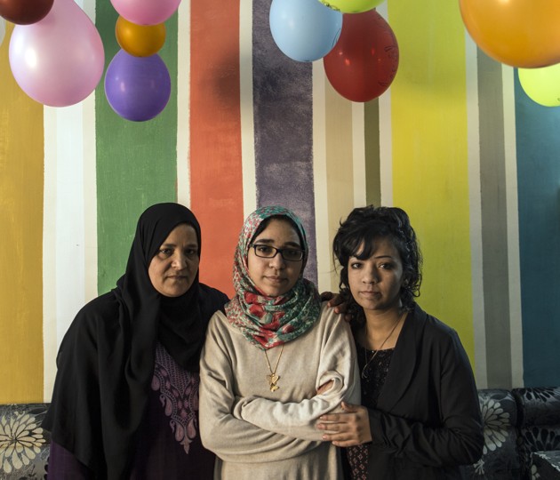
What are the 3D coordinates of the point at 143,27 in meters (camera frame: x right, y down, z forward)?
(-0.50, -0.78, 2.22)

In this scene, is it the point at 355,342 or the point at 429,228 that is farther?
the point at 429,228

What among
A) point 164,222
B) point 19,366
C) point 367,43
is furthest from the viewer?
point 19,366

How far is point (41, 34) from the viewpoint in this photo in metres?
1.95

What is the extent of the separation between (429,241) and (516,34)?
136cm

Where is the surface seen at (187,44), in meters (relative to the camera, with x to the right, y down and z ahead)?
(-0.42, -0.89, 2.75)

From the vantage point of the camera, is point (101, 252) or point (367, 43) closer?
point (367, 43)

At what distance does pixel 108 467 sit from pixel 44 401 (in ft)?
3.61

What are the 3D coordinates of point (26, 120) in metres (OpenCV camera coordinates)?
(-1.12, -0.53, 2.67)

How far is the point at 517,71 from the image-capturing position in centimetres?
281

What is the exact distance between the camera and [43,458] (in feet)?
8.13

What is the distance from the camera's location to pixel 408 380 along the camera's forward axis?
1.71m

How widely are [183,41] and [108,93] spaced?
22.6 inches

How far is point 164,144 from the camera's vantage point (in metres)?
2.72

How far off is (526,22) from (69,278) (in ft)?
6.76

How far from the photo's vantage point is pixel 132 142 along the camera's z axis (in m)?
2.70

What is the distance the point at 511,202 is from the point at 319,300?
1.37 m

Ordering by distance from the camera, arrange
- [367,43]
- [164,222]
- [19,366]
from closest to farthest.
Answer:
[164,222] < [367,43] < [19,366]

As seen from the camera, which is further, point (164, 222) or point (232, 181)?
point (232, 181)

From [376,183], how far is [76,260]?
1.39 m

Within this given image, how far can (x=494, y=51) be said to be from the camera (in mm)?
1615

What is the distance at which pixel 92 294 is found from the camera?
2.69m

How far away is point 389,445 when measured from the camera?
1679mm
